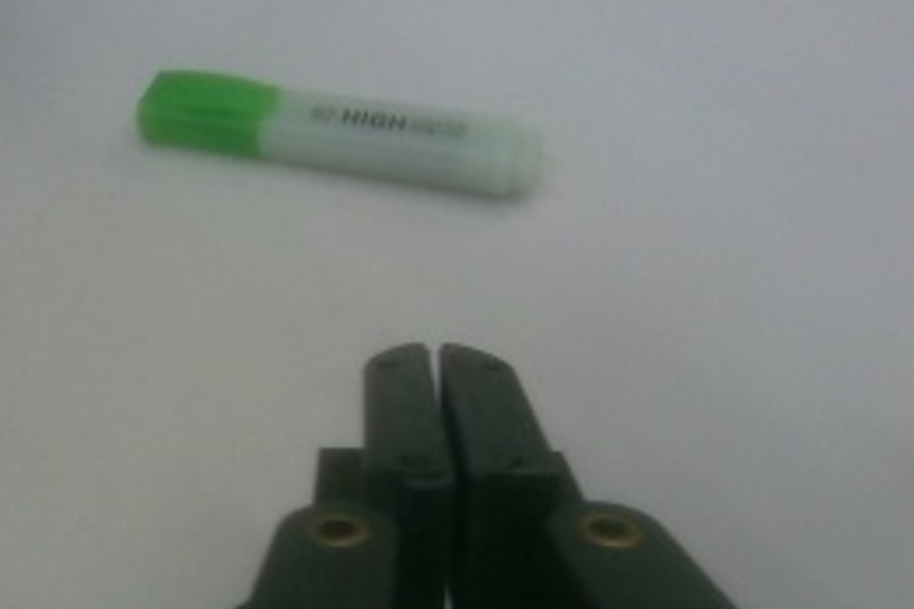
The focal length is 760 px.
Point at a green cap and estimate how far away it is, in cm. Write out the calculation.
Position in the image: (201, 110)
Edges: (143, 102), (264, 119)
Apparent span = sqrt((264 - 143)**2 + (119 - 102)**2) = 122 px
Real span ~ 3.9 cm
Distance from the camera = focal length * real span / apparent span = 760 * 3.9 / 122 = 24.3 cm
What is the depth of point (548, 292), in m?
0.206
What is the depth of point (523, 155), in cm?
22.2
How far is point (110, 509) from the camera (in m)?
0.169
